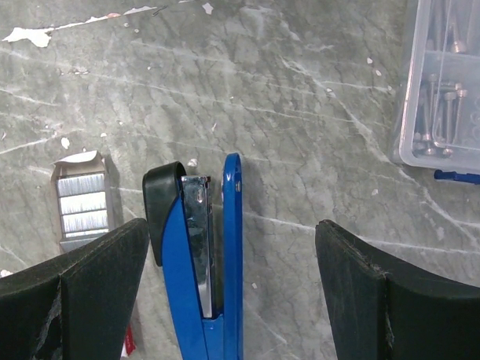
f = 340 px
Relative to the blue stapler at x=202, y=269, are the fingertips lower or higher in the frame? The fingertips are higher in the frame.
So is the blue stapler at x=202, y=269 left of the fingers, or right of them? Left, judging by the image.
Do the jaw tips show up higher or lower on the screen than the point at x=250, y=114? The jaw tips are lower in the image.
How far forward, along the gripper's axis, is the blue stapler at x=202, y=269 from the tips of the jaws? Close to 1.8 cm.
